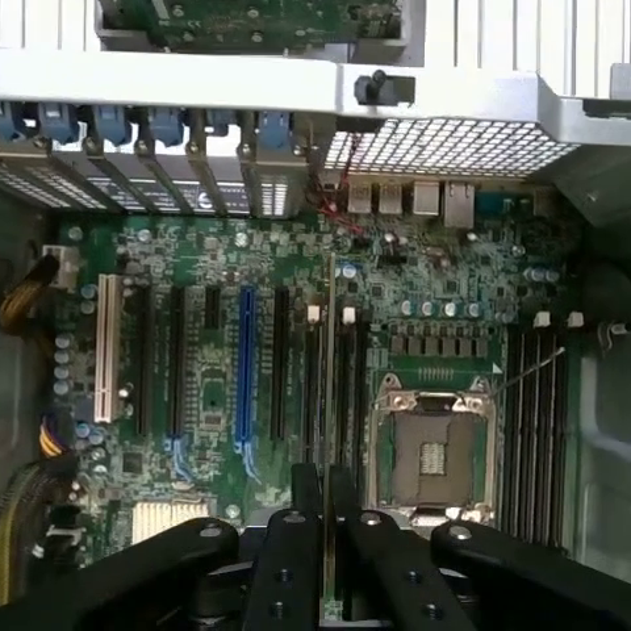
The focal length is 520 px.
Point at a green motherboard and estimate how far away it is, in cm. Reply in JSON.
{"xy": [217, 413], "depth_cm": 31.5}
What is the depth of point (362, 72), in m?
0.166
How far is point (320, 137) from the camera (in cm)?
22.7
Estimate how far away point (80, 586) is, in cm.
8.1
